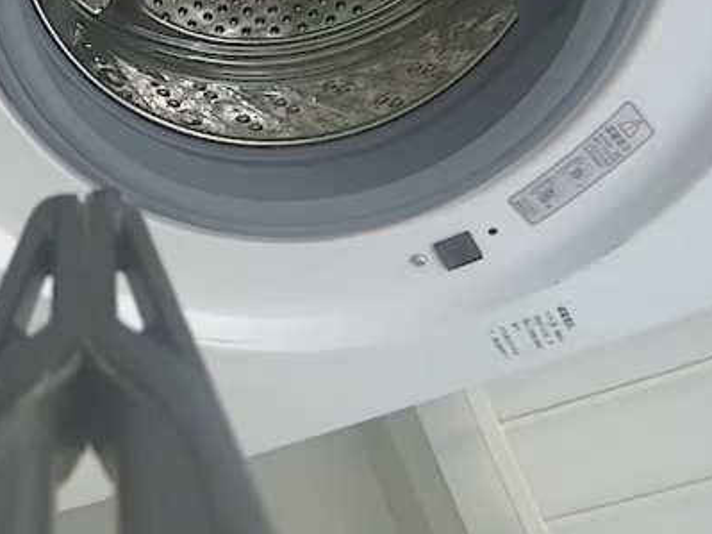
closest to cam between the point at (222, 20) and the point at (229, 216)?

point at (229, 216)

Which sits further from the lens, the point at (414, 483) or the point at (24, 93)?

point at (414, 483)

distance camera the point at (88, 99)
Measure in centimeters. Leave out the unit.

49.4

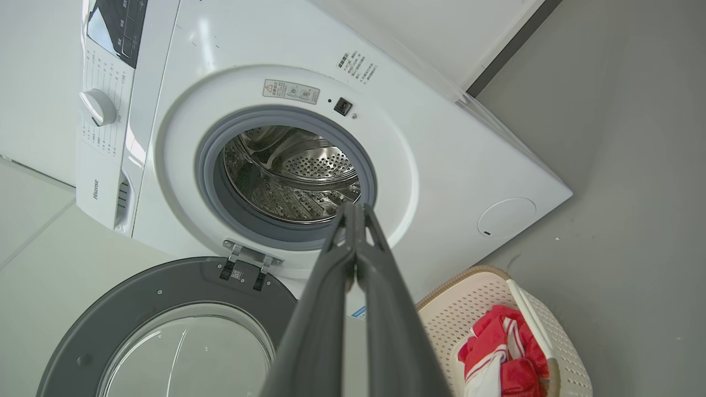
closest to cam between the point at (127, 189) and the point at (221, 88)?

point at (221, 88)

Which sits further from the lens, the point at (622, 113) or the point at (598, 300)?

point at (622, 113)

distance camera the point at (403, 97)
Measure in centimeters. Leave out the unit.

39.2

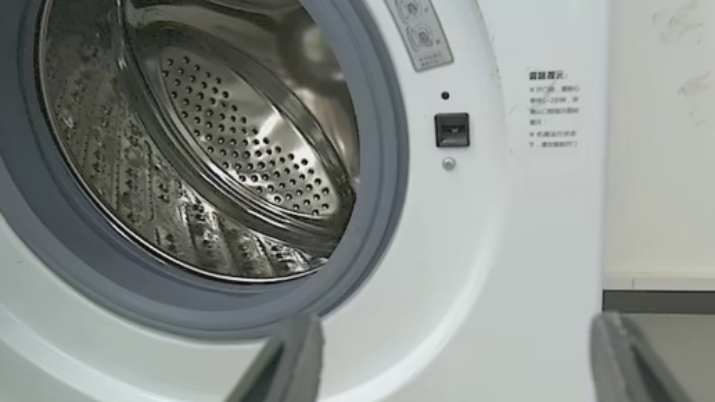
closest to cam between the point at (489, 57) and the point at (437, 334)?

point at (489, 57)

Which sits further from the lens, the point at (143, 384) or the point at (348, 247)?

point at (143, 384)

distance camera the point at (356, 240)
Measure in centimeters. Leave out the unit.

49.8

